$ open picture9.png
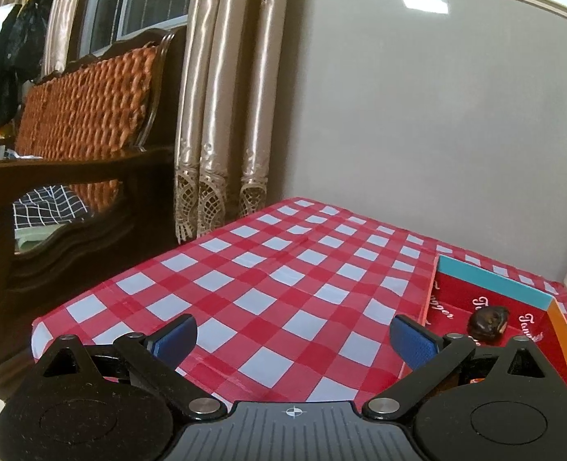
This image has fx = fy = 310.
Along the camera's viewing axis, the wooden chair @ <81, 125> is 80.7 cm out.
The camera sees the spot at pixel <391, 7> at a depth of 47.1 cm.
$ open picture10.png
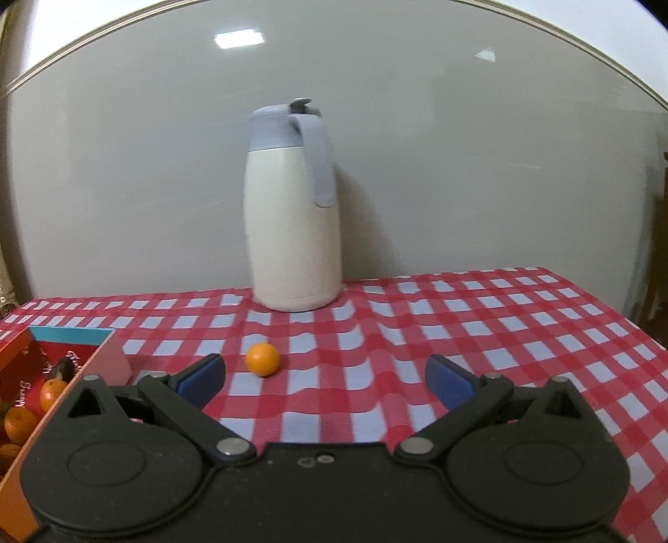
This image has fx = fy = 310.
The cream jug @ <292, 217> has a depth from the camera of 36.2 cm.
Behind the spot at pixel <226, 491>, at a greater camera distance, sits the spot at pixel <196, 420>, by 2.1 cm.
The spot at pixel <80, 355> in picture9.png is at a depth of 7.2 cm.
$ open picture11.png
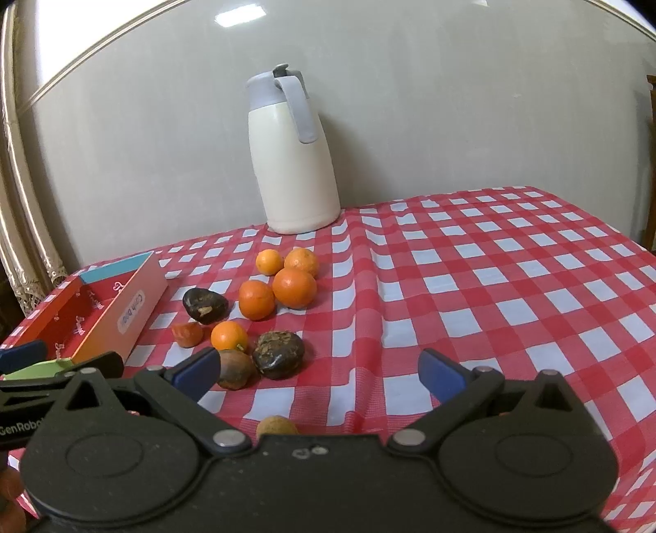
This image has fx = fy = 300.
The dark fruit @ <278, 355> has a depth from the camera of 21.7 cm.
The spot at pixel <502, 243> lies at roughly 33.5 cm from the camera.
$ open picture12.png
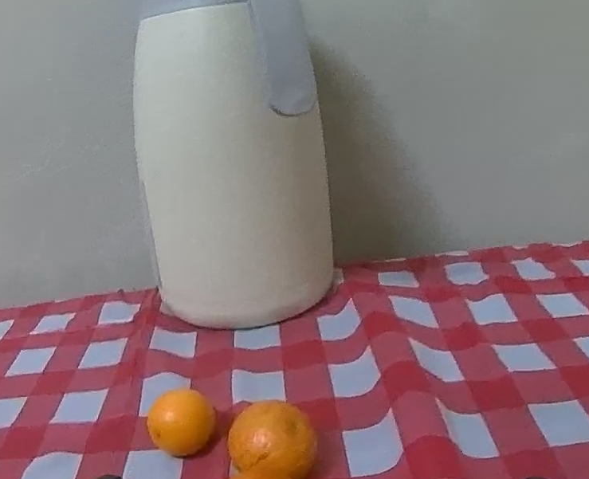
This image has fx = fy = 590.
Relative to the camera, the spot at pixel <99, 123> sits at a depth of 48.2 cm.
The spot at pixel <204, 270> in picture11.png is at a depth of 43.9 cm.
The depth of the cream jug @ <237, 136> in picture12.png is 35.5 cm.
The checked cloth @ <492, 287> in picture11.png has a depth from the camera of 26.4 cm.
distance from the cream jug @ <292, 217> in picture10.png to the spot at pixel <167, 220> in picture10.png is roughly 27.0 cm
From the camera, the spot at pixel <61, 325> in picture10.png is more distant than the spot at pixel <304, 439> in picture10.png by 16.0 cm.
